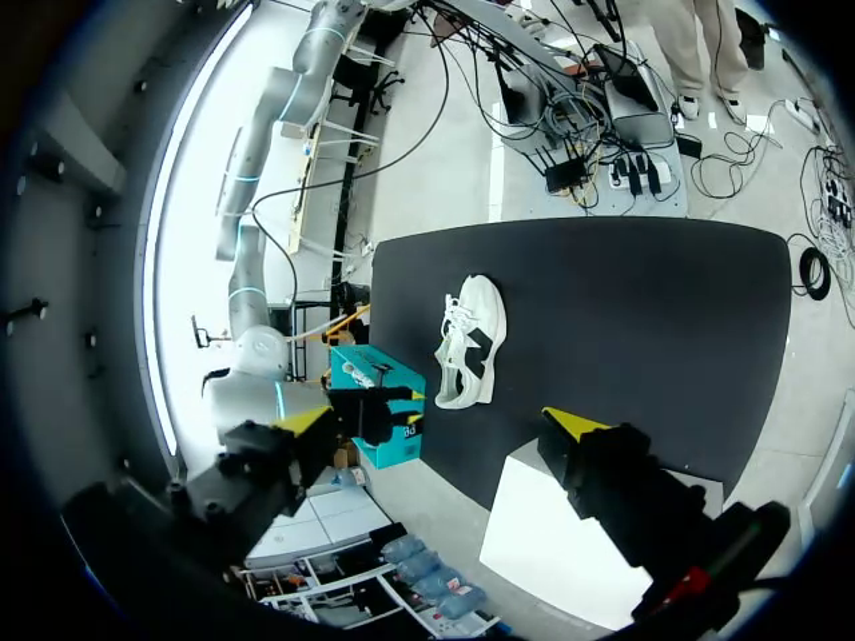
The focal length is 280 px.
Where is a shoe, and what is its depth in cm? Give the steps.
Location: (473, 330)
Edge pixels: (457, 408), (484, 276)
Apparent span = √((484 − 457)² + (408 − 276)²) = 135 px
True span ≈ 28.0 cm
Depth = focal length × true span / apparent span = 280 × 28.0 / 135 = 58.1 cm
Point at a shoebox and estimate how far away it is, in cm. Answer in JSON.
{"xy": [361, 366], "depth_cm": 82.6}
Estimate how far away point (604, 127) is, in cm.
81.6
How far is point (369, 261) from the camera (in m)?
2.873
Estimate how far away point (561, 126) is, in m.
0.974
